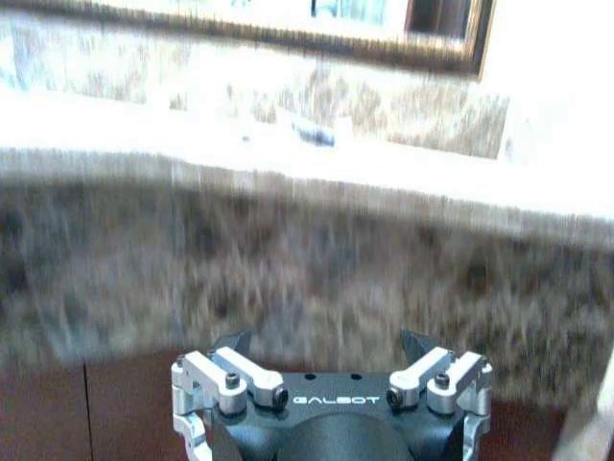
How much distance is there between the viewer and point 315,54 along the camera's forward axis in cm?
62.9

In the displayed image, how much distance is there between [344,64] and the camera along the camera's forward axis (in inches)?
24.74

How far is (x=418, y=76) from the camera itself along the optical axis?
62.7 centimetres
